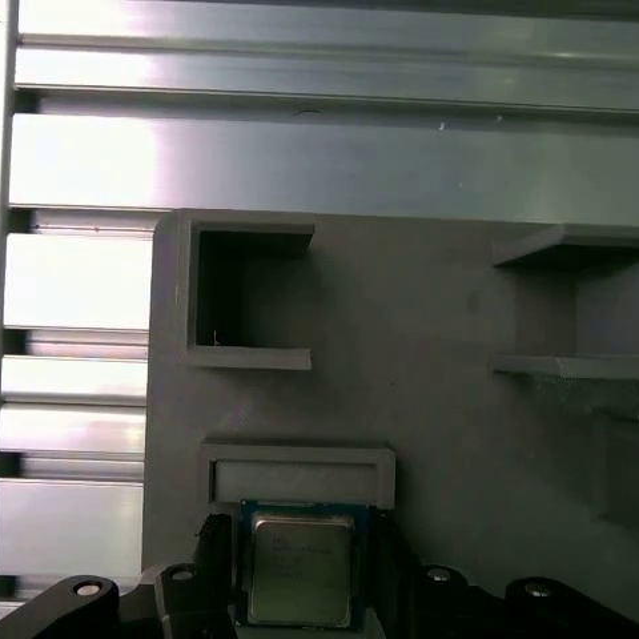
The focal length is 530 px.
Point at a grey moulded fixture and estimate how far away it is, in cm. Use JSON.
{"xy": [603, 302], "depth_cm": 15.3}
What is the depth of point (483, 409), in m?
0.166
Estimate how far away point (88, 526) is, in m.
0.171
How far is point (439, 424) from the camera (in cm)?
16.6
